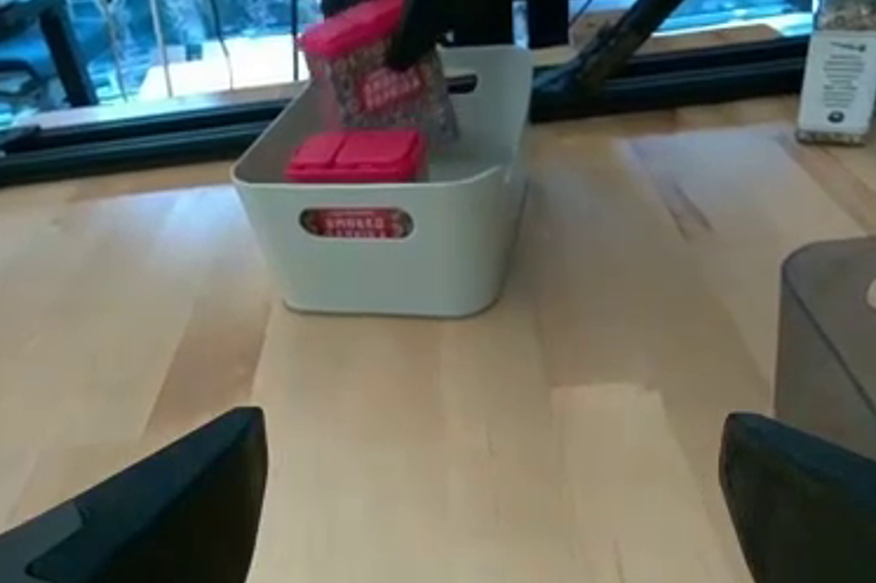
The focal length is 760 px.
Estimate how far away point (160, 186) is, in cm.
57.2
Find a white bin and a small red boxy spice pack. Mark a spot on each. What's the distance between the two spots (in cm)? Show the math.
White bin: at (428, 273), depth ~ 36.8 cm
Small red boxy spice pack: at (376, 97), depth ~ 40.1 cm
Gap in the image plane ~ 9.8 cm
Depth gap = 40.1 - 36.8 = 3.3 cm
Distance = sqrt(gap in the image plane**2 + depth gap**2) = sqrt(9.8**2 + 3.3**2) = 10.3 cm
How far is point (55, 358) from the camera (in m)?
0.406
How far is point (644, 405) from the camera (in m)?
0.324
